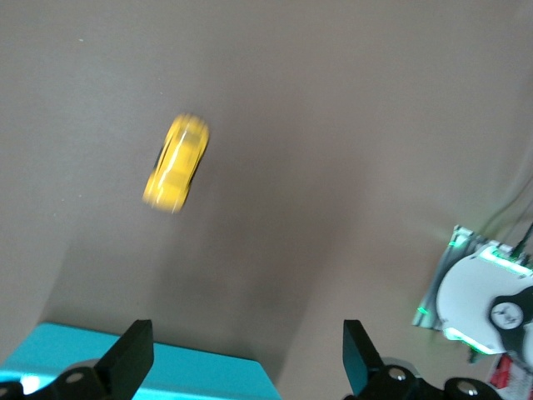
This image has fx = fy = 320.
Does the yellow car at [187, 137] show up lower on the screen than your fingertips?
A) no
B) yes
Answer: A
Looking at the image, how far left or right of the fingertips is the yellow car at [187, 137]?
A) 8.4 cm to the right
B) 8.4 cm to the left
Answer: B
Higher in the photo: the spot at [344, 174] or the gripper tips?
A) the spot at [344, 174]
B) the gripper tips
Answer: A
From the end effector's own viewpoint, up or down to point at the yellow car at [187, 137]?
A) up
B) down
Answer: A
